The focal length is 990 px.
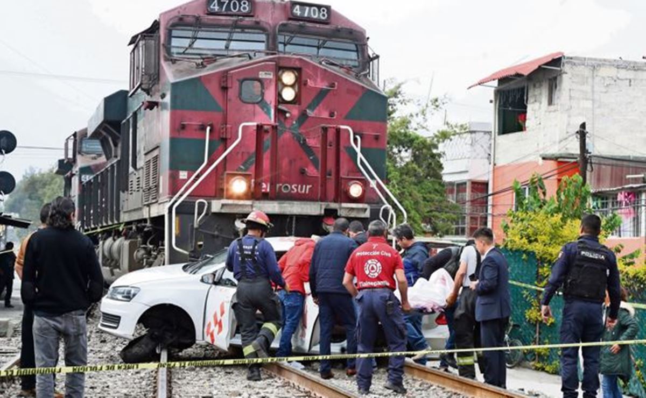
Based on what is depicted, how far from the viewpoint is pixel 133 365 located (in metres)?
7.52

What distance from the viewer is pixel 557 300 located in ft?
42.7

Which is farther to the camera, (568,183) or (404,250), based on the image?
(568,183)

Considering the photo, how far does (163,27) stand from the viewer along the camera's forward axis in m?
14.1

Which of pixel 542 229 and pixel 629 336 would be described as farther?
pixel 542 229

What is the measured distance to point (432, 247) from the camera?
662 inches

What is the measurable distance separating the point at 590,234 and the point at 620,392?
179 cm

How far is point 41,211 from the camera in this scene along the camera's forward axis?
8.16m

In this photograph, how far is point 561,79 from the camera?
35.1 meters

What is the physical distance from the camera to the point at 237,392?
929 cm

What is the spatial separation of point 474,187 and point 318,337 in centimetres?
3428

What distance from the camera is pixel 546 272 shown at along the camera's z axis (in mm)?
13672

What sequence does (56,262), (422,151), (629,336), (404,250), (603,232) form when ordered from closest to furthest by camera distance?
(56,262)
(629,336)
(404,250)
(603,232)
(422,151)

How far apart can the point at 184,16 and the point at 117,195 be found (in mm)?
5571

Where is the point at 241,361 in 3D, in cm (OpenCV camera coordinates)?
(-69, 138, 841)

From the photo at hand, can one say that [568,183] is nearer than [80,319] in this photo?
No

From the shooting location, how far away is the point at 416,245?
39.4 feet

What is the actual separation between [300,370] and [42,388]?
3318 millimetres

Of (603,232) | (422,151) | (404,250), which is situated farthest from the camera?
(422,151)

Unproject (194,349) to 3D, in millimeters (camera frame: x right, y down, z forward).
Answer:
(-1689, 1979, 12992)

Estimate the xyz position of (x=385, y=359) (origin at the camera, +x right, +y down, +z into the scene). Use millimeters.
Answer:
(736, 1896, 11695)

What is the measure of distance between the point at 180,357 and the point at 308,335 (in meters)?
1.86

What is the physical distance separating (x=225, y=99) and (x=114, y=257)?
5.07 metres
